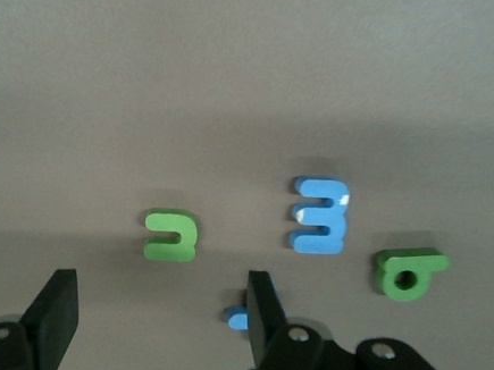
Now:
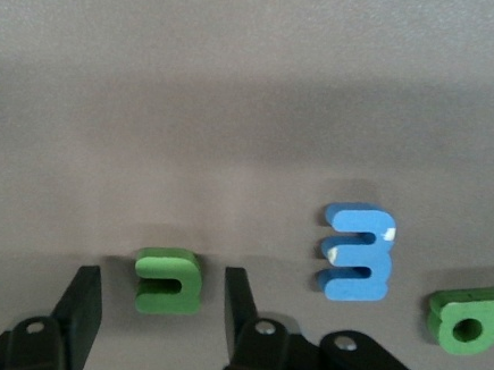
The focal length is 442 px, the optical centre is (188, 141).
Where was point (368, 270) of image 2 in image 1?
[328, 229]
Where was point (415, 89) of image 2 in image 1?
[364, 88]
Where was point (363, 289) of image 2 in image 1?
[324, 245]
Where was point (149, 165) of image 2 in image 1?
[160, 141]
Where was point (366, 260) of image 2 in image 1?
[326, 220]
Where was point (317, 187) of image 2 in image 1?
[289, 163]
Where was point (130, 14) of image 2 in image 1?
[149, 25]
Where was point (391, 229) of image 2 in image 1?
[345, 196]
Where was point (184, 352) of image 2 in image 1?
[182, 294]
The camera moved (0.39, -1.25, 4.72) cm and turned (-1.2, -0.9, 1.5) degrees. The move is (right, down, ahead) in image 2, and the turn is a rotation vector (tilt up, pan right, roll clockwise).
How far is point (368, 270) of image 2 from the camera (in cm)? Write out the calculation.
Match in image 1: (328, 229)
Lens distortion: small
With the camera's turn undone = (328, 229) rotated by (1.2, 0.9, -1.5) degrees = (337, 216)
Parallax in y = 216 - 270 = -54 px
Pixels from centre = 216 - 141 = 75 px
Depth = (focal length × move down - pixels from centre × move ahead) / parallax = (442 × (-1.25) - 75 × 4.72) / (-54) = (-552.5 - 354) / (-54) = -906.5 / (-54) = 16.8 cm
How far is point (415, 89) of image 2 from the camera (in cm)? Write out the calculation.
Match in image 1: (364, 88)
Lens distortion: small
With the camera's turn undone = (364, 88) rotated by (1.2, 0.9, -1.5) degrees = (371, 73)
Parallax in x = 371 - 415 = -44 px
Pixels from centre = 371 - 188 = 183 px
Depth = (focal length × move right - pixels from centre × move ahead) / parallax = (442 × 0.39 - 183 × 4.72) / (-44) = (172.38 - 863.76) / (-44) = -691.38 / (-44) = 15.7 cm
